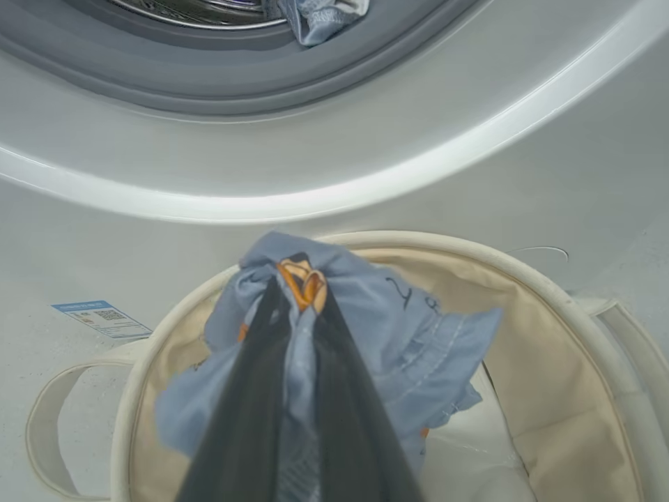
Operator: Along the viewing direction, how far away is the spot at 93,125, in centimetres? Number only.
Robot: 20
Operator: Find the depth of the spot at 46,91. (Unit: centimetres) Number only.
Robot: 18
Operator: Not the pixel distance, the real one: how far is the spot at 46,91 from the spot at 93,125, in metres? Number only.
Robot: 0.03
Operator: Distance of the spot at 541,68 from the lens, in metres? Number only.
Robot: 0.19
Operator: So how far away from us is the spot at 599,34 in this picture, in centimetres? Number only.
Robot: 17
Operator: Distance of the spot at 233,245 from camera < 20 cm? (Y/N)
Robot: N
